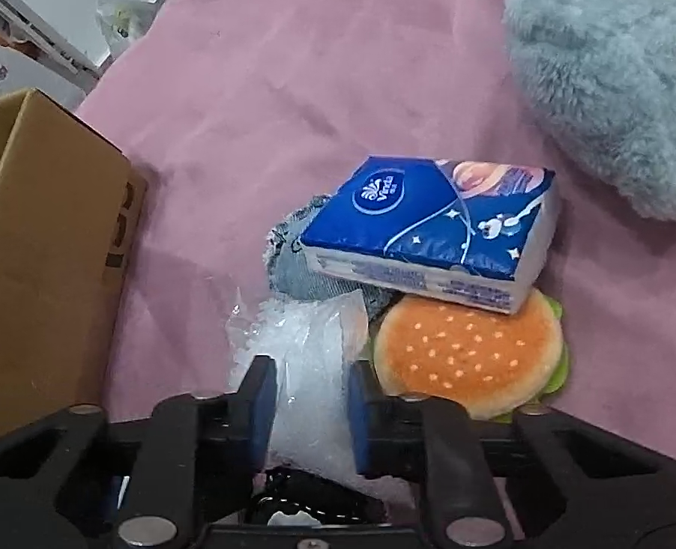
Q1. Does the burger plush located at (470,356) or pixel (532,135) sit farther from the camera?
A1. Pixel (532,135)

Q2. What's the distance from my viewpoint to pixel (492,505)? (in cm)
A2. About 6.5 cm

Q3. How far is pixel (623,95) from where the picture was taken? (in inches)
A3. About 4.8 in

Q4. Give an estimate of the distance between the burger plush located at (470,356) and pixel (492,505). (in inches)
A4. About 3.7 in

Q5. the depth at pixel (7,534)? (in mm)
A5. About 51 mm

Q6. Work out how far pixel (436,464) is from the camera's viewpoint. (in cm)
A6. About 7.6 cm

